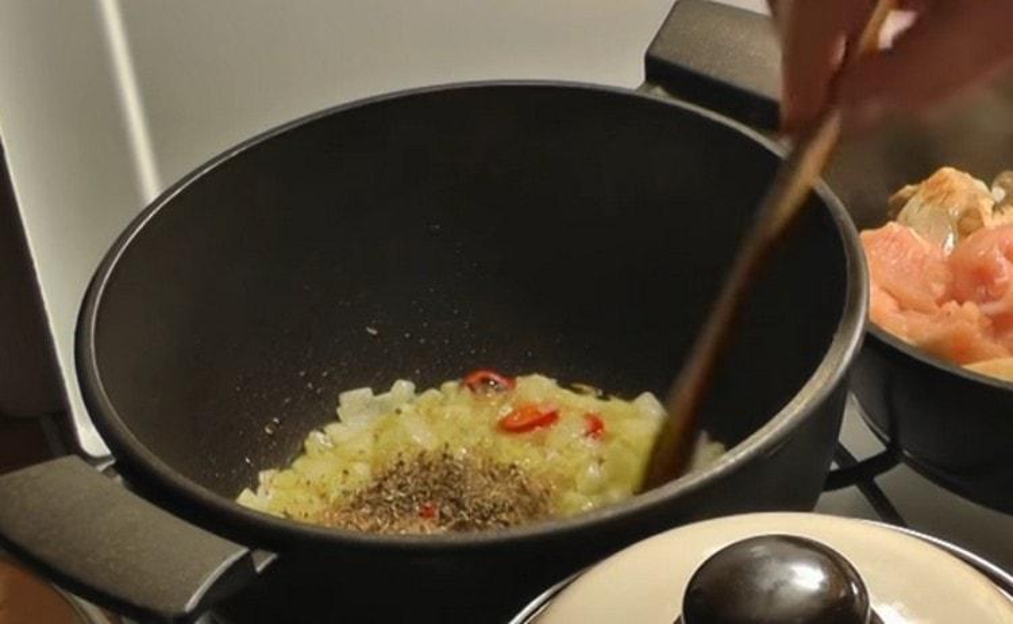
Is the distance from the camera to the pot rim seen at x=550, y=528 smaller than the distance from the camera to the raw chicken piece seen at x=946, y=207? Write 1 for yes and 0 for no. 1
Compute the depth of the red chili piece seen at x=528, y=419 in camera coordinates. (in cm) Roughly 86.1 centimetres.
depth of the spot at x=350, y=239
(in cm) I'd estimate 87.4 centimetres.
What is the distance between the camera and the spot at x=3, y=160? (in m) 0.891 metres, roughly.
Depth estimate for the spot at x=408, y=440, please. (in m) Roughly 0.861 metres.
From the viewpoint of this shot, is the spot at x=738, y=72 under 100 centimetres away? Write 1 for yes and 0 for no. 1
